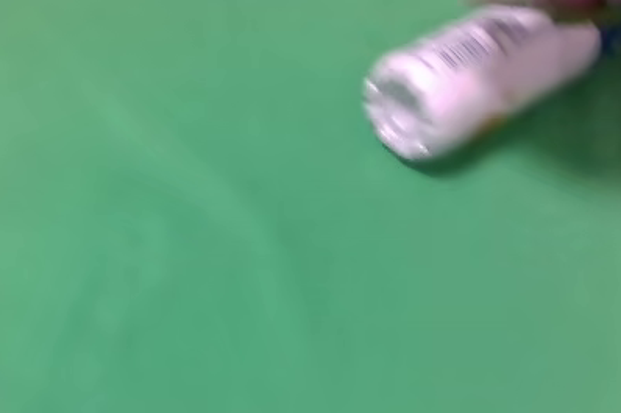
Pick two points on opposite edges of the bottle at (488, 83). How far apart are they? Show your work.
Actual size ≈ 4.8 cm
Edge pixels: (458, 22), (506, 118)
Size in pixels = √((506 - 458)² + (118 - 22)²) = 107 px
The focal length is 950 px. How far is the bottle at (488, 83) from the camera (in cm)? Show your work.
Depth = focal length × actual size / size in pixels = 950 × 4.8 / 107 = 42.6 cm
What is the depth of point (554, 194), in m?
0.447
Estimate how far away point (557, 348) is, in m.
0.408
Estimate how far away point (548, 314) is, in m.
0.415
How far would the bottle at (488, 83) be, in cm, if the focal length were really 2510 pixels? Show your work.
Depth = focal length × actual size / size in pixels = 2510 × 4.8 / 107 = 112.6 cm
